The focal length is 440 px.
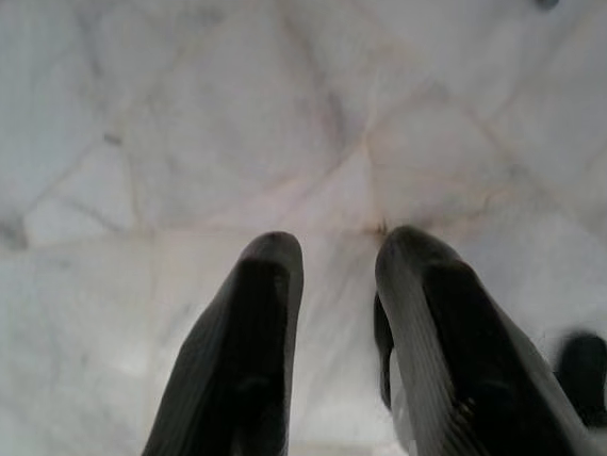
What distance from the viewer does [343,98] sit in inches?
26.73

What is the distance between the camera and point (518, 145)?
64.4 centimetres

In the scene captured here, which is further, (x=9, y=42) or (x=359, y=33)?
(x=9, y=42)

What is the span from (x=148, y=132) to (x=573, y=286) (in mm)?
713

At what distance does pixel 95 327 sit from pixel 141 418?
16.2 cm

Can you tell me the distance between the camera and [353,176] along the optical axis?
66.9 centimetres

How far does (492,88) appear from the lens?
25.87 inches

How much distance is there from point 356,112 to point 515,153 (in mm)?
250

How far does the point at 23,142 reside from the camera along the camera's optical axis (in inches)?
31.63

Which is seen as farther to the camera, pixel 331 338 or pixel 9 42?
pixel 9 42

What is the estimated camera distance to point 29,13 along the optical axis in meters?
0.83

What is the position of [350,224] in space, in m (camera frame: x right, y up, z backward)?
(0.073, 0.006, -0.666)

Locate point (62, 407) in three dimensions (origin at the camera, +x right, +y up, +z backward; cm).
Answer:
(-39.3, -29.2, -71.1)

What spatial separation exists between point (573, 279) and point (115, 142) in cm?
76.7

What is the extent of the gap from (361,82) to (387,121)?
0.251 ft

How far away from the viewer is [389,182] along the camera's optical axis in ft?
2.17

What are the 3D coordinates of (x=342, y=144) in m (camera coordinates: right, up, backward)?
(0.061, 0.131, -0.674)

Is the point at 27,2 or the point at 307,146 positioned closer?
the point at 307,146

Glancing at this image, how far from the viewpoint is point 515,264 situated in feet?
2.08

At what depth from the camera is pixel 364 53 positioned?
26.92 inches

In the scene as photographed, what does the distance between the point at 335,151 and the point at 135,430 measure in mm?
543
